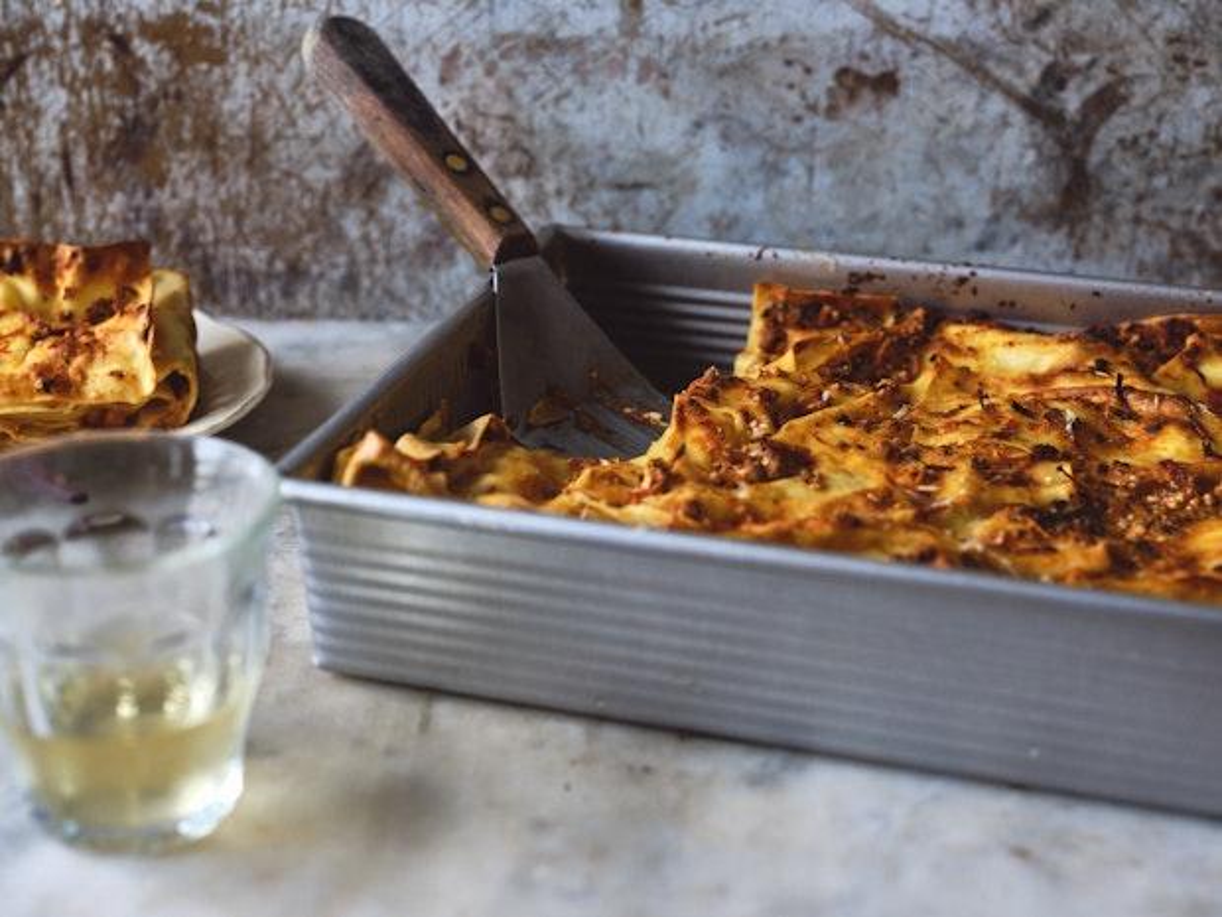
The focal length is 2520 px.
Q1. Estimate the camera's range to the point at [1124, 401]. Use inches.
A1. 35.5 in

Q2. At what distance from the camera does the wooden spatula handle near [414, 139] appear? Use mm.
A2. 957 mm

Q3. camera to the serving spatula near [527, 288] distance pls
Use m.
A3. 0.959 m

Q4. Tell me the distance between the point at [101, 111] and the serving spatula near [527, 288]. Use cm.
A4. 24.9 cm

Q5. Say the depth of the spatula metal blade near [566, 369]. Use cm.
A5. 97.6 cm

